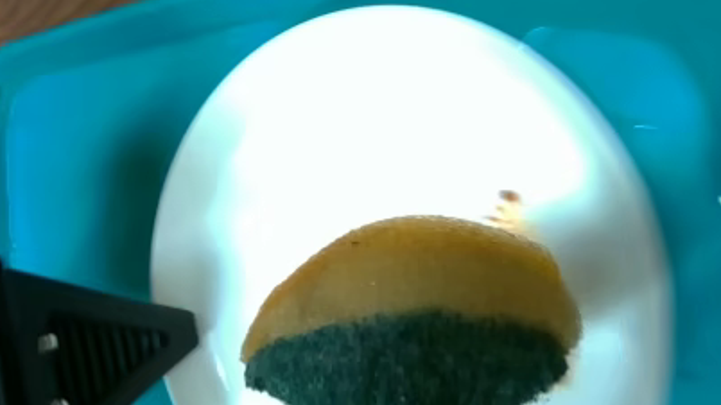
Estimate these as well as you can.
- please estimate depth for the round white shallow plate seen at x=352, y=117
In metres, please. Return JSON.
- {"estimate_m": 0.204}
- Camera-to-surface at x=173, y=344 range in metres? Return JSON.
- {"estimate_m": 0.222}
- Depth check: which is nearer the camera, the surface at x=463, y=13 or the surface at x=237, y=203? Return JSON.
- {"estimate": "surface at x=463, y=13"}
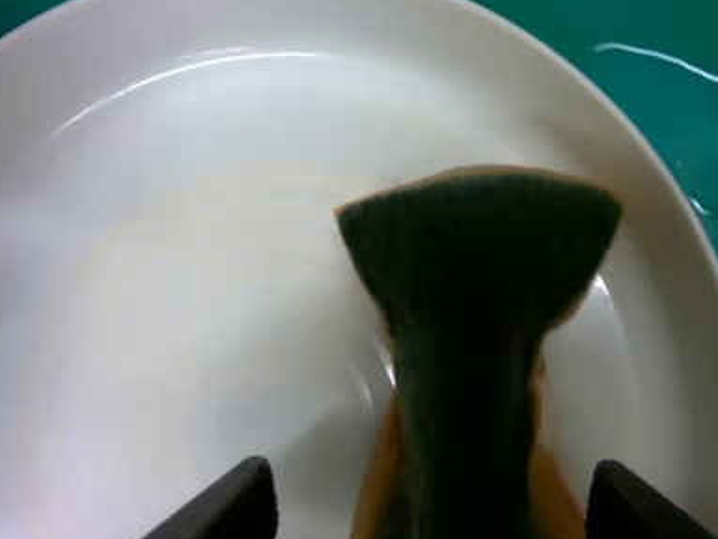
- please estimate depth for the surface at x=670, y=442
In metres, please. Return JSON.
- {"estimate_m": 0.116}
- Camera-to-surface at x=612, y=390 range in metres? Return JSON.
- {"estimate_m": 0.120}
